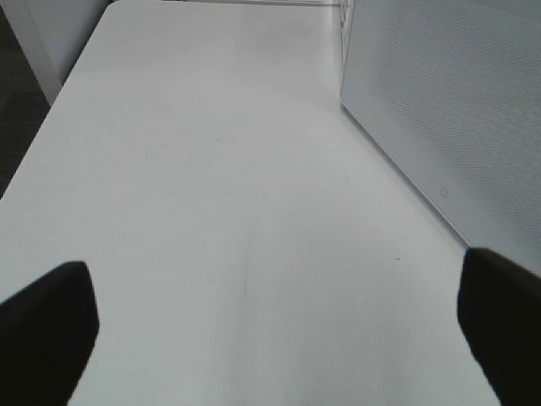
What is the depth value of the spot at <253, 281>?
about 401 mm
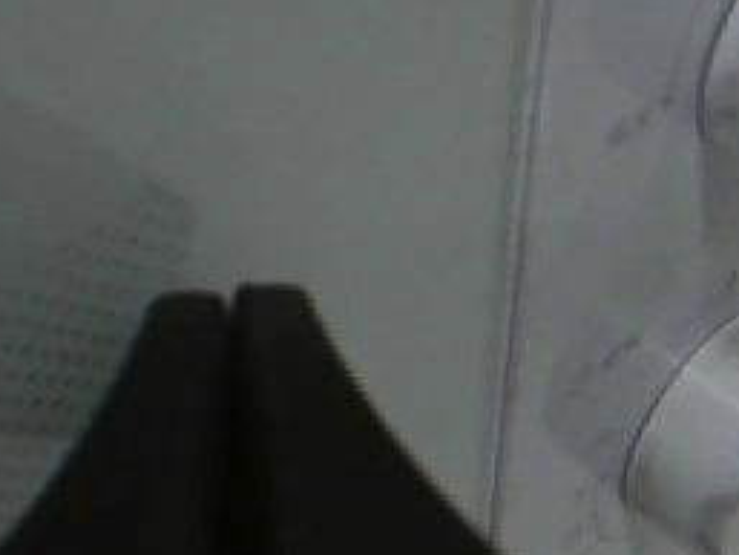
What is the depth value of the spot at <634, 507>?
about 205 mm
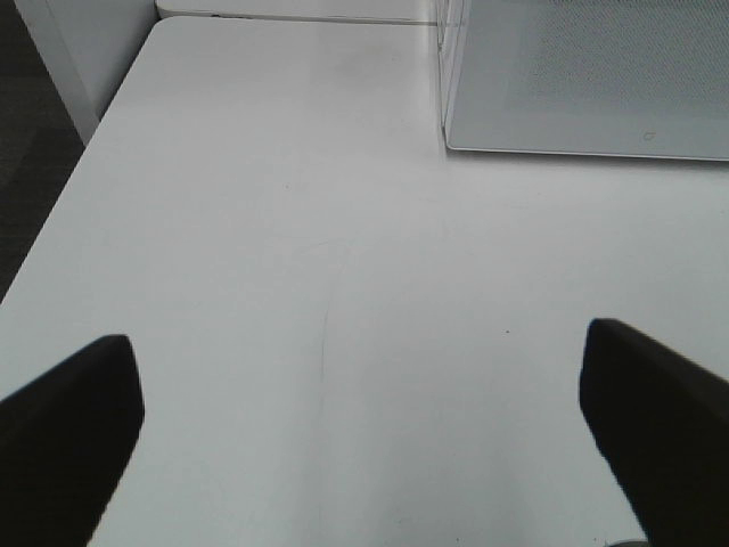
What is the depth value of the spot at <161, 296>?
about 431 mm
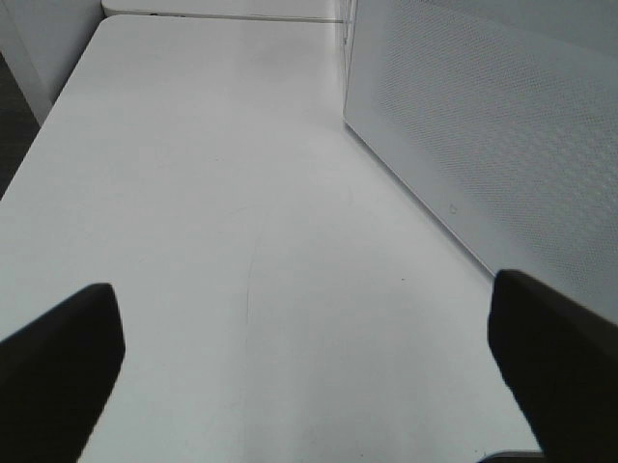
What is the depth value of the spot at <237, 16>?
about 698 mm
